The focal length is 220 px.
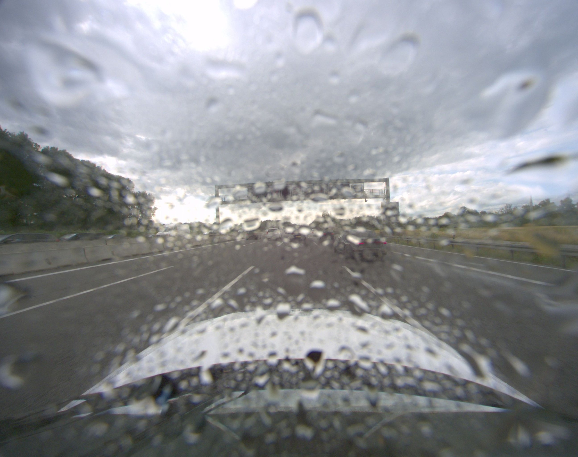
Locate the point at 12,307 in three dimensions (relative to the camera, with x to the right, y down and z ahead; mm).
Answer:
(-5852, 1656, 4515)

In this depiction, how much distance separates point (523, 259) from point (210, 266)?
1473 cm

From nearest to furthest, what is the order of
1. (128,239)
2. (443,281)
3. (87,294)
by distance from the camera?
(87,294) → (443,281) → (128,239)

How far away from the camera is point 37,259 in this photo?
341 inches

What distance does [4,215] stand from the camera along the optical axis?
69.8 meters

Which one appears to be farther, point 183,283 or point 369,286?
point 183,283

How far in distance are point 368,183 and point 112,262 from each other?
31.4m

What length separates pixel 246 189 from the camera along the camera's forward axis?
1330 inches

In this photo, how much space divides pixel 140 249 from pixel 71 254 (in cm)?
434

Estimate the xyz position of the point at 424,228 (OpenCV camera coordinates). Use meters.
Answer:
(37.15, 0.46, 61.15)

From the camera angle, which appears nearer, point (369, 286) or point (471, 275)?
point (369, 286)

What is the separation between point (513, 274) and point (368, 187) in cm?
2743

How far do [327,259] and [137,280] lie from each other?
26.0ft

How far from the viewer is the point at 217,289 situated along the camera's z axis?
19.0ft

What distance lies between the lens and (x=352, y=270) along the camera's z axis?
29.4 feet

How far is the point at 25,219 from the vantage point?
77642 millimetres

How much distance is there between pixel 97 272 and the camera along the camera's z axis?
846 cm

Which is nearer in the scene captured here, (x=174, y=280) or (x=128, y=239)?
(x=174, y=280)

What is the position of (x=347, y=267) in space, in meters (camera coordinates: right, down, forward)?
(2.14, 1.59, 8.56)

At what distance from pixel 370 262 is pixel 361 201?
26.1m

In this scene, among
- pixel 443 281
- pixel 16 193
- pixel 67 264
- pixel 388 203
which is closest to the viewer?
pixel 443 281

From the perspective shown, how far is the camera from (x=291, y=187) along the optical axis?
111 ft

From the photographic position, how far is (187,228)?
3238 cm
